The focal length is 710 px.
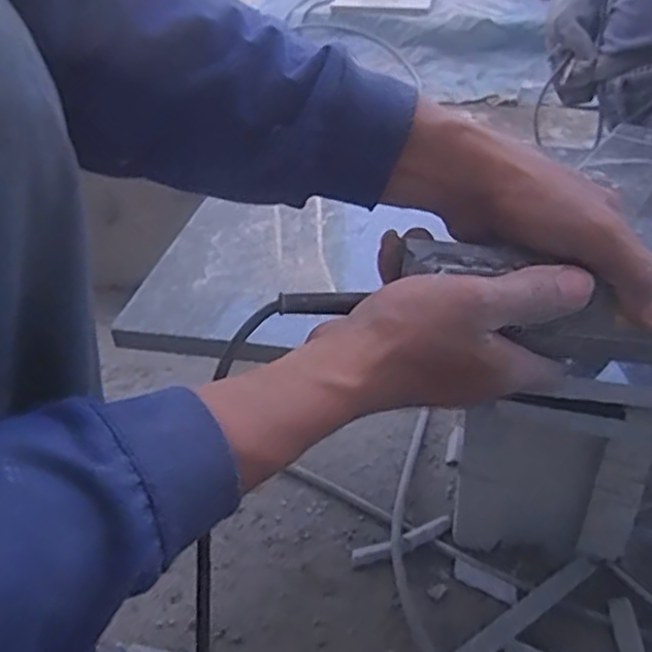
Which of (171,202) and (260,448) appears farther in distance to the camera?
(171,202)

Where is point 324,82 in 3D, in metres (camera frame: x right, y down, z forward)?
(-0.001, -0.122, 0.352)

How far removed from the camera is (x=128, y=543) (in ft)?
0.897

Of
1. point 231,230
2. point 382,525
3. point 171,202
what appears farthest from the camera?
point 171,202

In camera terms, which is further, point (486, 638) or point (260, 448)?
point (486, 638)

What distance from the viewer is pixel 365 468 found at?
71.4 centimetres

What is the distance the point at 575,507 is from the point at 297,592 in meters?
0.245

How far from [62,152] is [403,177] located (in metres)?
0.169

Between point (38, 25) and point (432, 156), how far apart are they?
0.194m

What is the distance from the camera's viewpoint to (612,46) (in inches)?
33.09

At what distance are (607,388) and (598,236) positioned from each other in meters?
0.136

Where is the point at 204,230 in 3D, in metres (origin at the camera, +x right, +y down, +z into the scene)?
(-0.100, -0.079, 0.592)

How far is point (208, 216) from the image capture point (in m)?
0.608

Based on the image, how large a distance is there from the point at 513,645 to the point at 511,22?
62.91 inches

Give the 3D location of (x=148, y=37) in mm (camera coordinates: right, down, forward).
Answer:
(-82, -132, 328)

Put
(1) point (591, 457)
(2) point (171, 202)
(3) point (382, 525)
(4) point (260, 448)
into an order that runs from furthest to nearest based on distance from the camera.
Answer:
(2) point (171, 202), (3) point (382, 525), (1) point (591, 457), (4) point (260, 448)

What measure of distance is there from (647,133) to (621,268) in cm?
51.2

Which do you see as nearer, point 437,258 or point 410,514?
point 437,258

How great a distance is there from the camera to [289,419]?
31.1 cm

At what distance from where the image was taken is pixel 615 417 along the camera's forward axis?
46.6 centimetres

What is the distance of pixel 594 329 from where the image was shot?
14.67 inches

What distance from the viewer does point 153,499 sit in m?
0.279

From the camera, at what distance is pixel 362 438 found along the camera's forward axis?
75.2 centimetres
